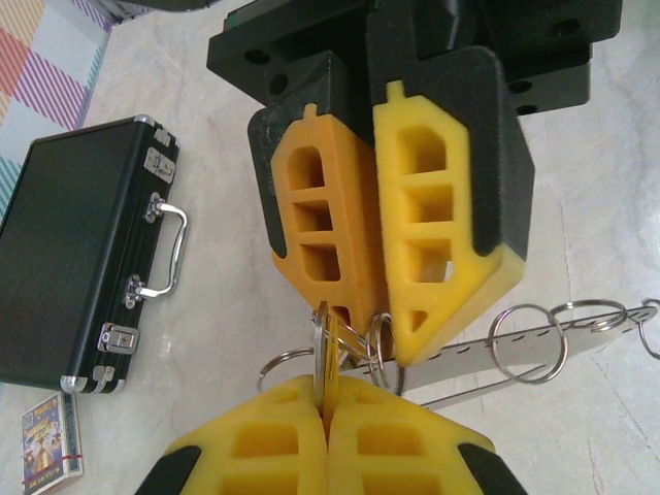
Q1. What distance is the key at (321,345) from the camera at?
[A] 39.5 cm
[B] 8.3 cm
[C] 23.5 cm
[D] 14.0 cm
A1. [B]

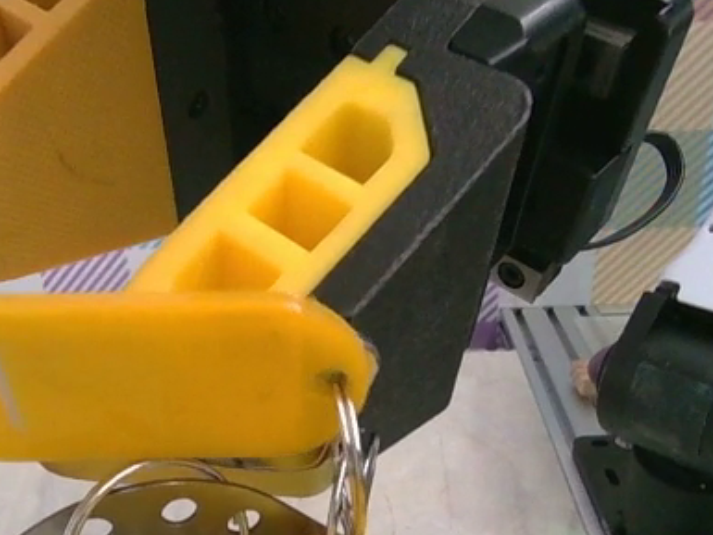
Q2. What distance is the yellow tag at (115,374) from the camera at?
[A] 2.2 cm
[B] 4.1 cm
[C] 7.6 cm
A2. [C]

